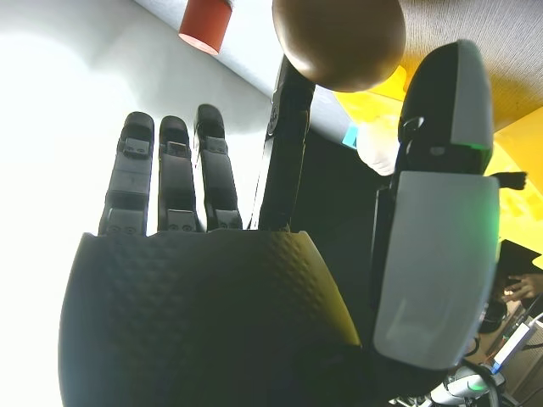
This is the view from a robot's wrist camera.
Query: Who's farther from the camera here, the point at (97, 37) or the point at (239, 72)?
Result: the point at (239, 72)
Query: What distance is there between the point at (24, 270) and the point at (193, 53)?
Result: around 321 millimetres
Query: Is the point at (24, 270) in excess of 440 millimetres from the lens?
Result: no
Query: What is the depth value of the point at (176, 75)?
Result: around 324 millimetres
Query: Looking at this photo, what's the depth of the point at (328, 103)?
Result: around 361 millimetres
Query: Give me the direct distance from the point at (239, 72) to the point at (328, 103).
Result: around 138 millimetres
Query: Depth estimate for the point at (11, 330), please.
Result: around 293 millimetres
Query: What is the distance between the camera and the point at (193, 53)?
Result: around 330 millimetres
